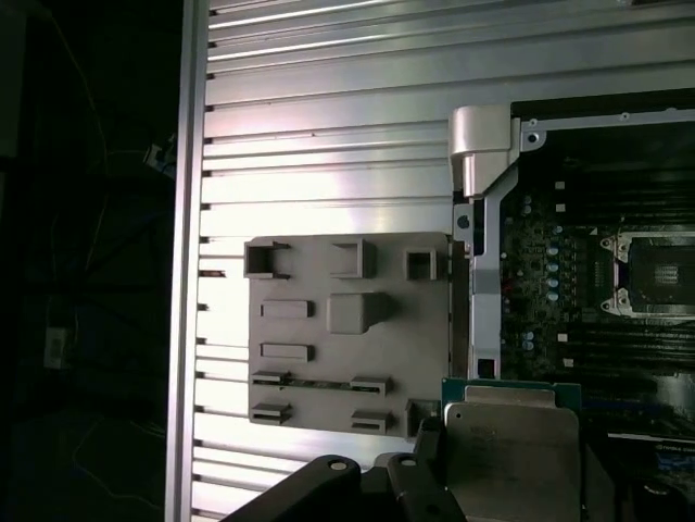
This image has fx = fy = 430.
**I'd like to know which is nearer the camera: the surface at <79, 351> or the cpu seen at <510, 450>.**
The cpu seen at <510, 450> sits closer.

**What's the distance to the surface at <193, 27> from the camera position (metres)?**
About 0.423 metres from the camera.

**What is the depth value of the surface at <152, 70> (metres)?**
That's 1.522 metres.

